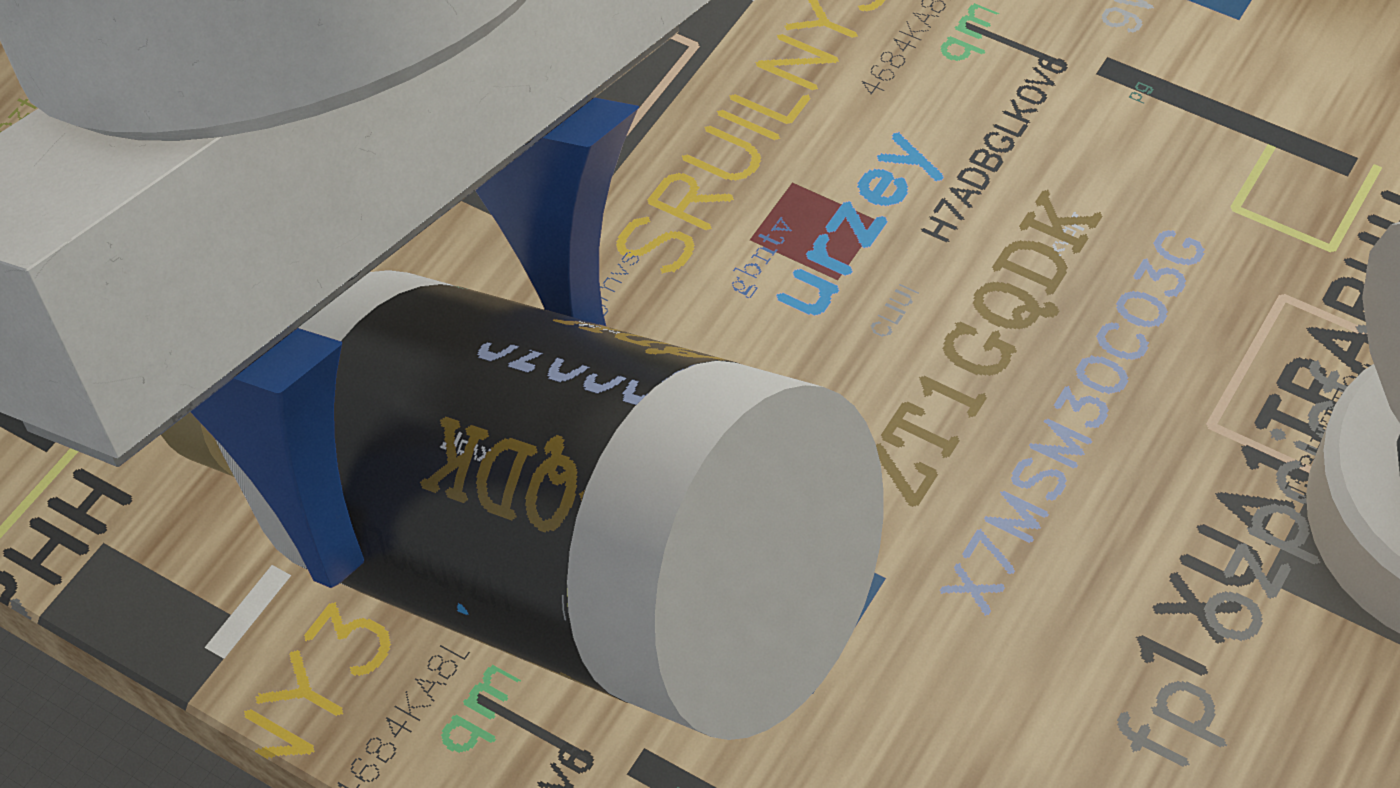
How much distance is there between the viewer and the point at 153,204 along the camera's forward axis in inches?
9.84

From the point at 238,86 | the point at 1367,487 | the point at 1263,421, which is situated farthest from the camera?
the point at 1263,421

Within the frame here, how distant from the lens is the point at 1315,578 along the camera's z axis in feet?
2.325

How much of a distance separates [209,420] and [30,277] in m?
0.056

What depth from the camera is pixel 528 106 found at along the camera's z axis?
293 millimetres

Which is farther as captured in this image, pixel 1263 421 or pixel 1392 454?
pixel 1263 421

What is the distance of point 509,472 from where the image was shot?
28.7 cm

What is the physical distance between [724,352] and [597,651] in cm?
48.6

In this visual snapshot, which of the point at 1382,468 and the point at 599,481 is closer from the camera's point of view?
the point at 599,481

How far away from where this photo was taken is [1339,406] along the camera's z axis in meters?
0.707

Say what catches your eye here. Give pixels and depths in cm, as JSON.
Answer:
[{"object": "bottle", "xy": [594, 499], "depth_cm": 27.8}]

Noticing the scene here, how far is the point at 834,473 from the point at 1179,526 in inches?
17.72

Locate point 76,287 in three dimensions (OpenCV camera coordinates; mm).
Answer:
(-70, -12, 244)

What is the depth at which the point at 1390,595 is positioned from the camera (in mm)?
682

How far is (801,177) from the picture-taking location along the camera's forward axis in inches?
31.85

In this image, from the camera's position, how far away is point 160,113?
0.823 ft

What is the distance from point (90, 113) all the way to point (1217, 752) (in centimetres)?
50.0

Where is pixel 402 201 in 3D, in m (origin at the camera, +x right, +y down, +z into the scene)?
(-0.038, -0.025, 0.279)
